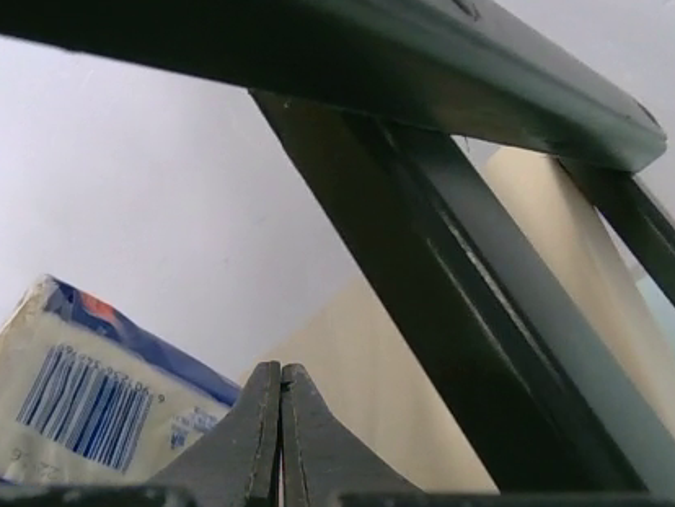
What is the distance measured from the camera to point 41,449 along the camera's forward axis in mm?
126

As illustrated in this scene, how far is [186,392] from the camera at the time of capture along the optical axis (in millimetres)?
159

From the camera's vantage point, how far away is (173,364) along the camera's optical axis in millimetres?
165

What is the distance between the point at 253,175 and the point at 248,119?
41 millimetres

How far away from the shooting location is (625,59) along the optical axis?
416 millimetres

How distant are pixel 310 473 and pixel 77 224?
44.9 centimetres

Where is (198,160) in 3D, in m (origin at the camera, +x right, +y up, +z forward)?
(-0.099, 0.065, 0.451)

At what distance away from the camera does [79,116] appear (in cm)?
43.3

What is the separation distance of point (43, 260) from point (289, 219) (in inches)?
8.17

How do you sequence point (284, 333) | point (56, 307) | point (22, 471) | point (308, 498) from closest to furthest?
point (308, 498), point (22, 471), point (56, 307), point (284, 333)

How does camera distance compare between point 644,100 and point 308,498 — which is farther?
point 644,100

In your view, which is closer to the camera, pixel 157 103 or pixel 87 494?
pixel 87 494

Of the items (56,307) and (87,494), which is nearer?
(87,494)

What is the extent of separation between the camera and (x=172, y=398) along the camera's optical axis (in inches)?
6.07

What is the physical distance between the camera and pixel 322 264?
0.498 metres

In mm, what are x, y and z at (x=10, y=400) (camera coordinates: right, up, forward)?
(-69, -31, 126)

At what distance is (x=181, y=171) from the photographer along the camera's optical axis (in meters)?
0.456

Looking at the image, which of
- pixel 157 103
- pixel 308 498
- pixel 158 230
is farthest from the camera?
pixel 158 230

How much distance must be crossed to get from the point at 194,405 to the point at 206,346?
0.403 meters

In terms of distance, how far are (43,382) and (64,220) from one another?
381 millimetres

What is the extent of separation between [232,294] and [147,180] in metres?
0.117

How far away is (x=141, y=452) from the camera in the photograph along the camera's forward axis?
13.9 centimetres

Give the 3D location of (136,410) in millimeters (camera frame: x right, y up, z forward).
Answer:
(-47, -37, 145)
